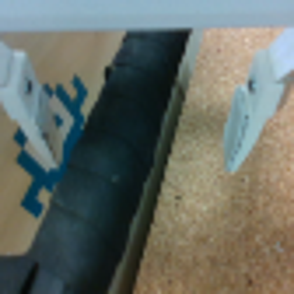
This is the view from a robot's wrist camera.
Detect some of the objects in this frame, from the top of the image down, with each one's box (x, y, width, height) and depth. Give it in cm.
- cork board: [133, 28, 161, 266], 27.0 cm
- cork board: [0, 32, 122, 224], 21.8 cm
- black plastic part: [28, 32, 161, 262], 11.6 cm

